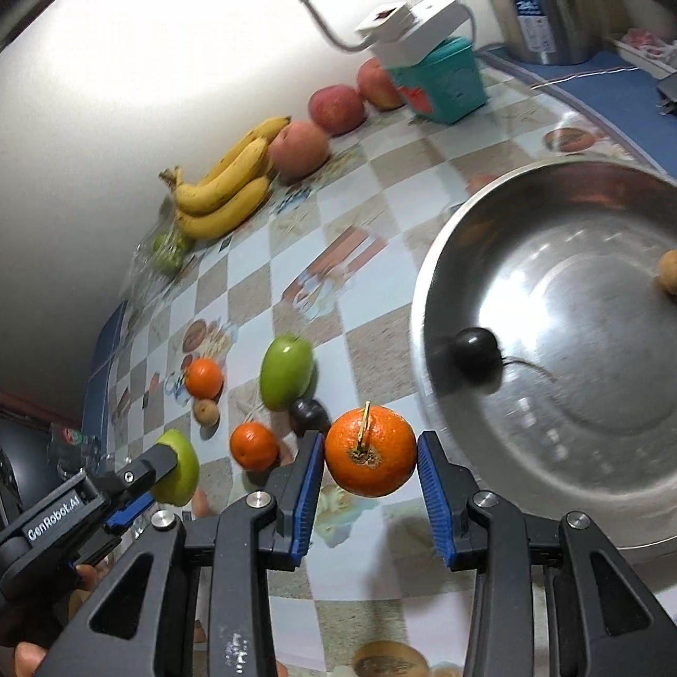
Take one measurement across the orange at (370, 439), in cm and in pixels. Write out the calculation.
True size ≈ 3.5 cm
Opposite edges: (370, 406), (370, 497)
Size in pixels = 497 − 406 = 91 px
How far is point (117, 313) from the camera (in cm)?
59.7
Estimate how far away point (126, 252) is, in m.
0.507
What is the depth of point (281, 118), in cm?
32.6
